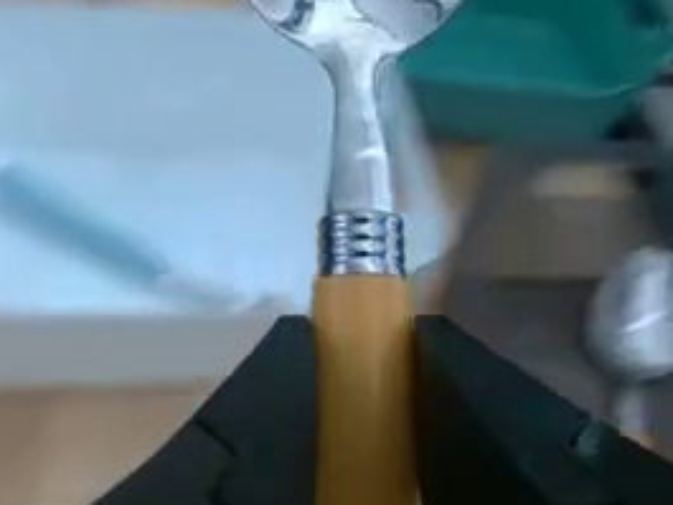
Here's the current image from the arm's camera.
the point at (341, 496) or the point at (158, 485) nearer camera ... the point at (158, 485)
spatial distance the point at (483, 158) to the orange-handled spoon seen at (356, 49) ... 34.0 centimeters
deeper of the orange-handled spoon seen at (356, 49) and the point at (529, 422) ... the orange-handled spoon seen at (356, 49)
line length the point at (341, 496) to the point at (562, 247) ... 34.2 centimeters
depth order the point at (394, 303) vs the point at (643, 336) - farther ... the point at (643, 336)
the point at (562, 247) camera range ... 41.5 centimeters
